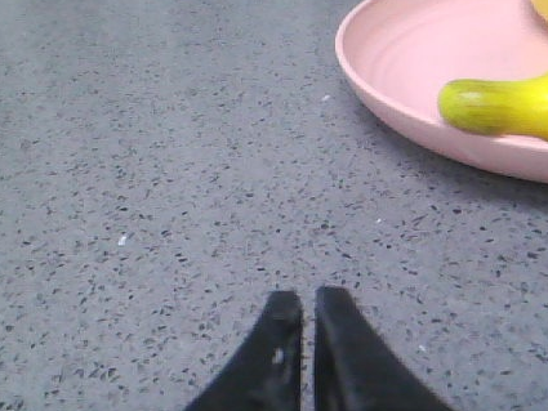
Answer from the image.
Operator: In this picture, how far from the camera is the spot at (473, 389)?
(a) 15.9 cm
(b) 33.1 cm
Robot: a
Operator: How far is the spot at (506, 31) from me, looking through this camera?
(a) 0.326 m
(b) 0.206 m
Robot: a
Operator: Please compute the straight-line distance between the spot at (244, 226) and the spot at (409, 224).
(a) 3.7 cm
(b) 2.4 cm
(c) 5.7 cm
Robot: c
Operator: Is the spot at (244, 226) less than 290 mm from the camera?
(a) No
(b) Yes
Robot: b
